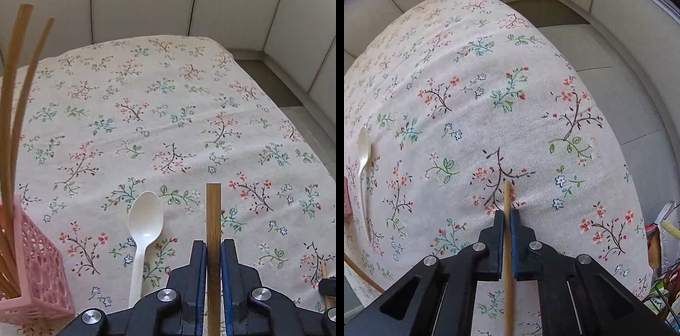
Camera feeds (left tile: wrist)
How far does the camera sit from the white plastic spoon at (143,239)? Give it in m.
0.231

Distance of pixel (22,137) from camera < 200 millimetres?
no

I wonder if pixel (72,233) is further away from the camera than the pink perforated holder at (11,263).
yes

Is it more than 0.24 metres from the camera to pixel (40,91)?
yes

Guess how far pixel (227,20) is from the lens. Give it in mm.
918

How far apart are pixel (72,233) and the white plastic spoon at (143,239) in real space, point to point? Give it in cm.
7.8

